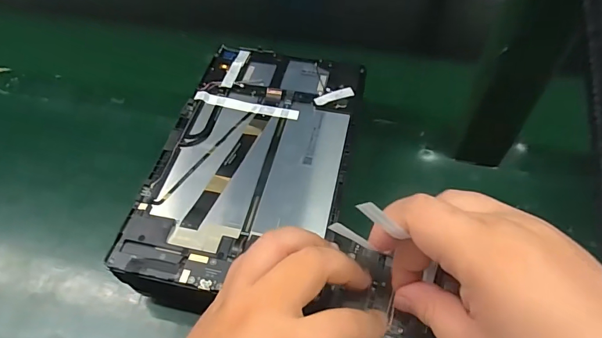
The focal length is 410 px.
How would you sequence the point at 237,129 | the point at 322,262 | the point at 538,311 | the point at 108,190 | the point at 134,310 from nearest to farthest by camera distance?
1. the point at 538,311
2. the point at 322,262
3. the point at 134,310
4. the point at 237,129
5. the point at 108,190

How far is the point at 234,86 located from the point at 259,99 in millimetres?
28

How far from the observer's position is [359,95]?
14.49 inches

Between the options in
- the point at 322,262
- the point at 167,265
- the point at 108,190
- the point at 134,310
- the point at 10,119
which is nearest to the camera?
the point at 322,262

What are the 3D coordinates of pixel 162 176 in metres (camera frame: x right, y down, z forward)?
(-0.108, 0.006, 0.316)

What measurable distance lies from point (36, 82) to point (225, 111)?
11.00 inches

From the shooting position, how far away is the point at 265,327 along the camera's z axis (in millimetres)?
178

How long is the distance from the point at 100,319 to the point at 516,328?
0.916 ft

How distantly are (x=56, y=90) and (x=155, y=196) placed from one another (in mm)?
251

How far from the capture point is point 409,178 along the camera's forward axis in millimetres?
375

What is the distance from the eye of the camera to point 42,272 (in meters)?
0.325

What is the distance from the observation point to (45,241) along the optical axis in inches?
13.34

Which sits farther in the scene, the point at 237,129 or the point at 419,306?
the point at 237,129

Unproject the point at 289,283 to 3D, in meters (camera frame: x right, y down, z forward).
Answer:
(-0.005, 0.053, 0.188)

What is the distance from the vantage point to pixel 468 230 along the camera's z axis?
161mm

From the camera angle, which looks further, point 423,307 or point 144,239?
point 144,239

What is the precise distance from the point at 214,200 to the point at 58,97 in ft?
0.890

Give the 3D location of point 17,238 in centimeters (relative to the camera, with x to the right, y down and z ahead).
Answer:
(-24.1, 6.0, 34.6)

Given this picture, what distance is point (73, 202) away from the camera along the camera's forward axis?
1.188 feet

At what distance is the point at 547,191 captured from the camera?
35.4cm

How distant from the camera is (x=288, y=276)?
0.624ft

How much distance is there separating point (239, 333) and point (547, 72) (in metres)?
0.265
